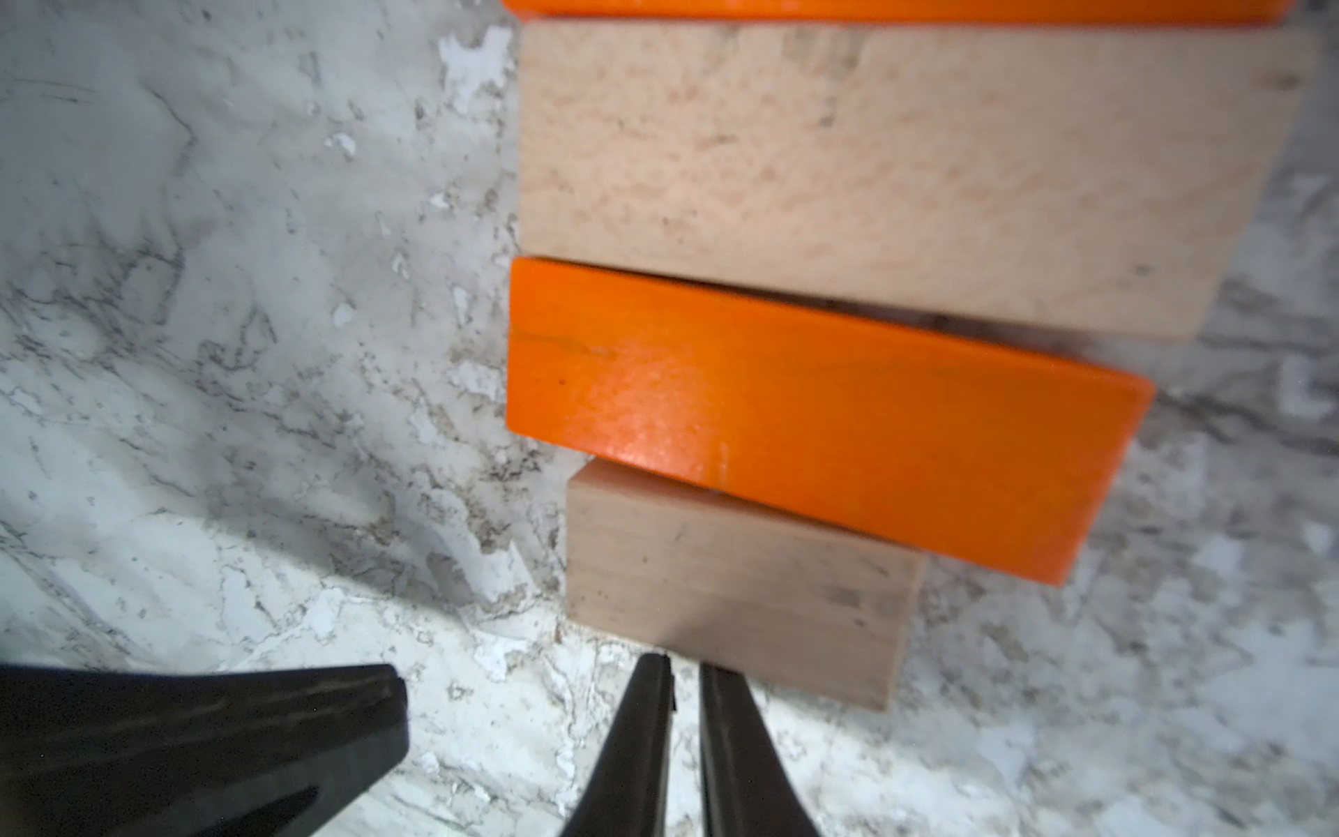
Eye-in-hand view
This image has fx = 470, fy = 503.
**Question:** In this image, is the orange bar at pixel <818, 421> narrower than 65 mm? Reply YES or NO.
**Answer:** YES

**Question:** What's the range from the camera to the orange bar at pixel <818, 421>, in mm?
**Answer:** 68

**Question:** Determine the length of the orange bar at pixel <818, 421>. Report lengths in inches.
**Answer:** 3.4

